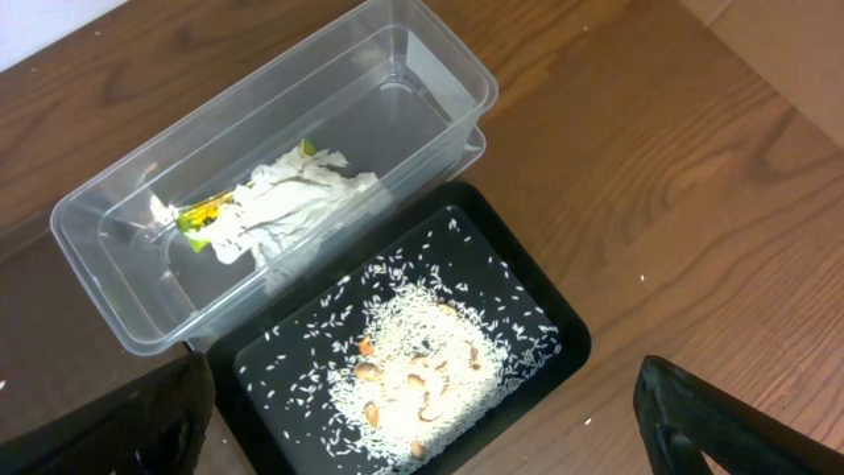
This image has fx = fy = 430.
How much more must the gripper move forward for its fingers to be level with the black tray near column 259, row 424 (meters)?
Roughly 0.188 m.
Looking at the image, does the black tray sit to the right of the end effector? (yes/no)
no
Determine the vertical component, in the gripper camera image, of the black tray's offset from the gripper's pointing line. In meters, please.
Roughly 0.222 m down.
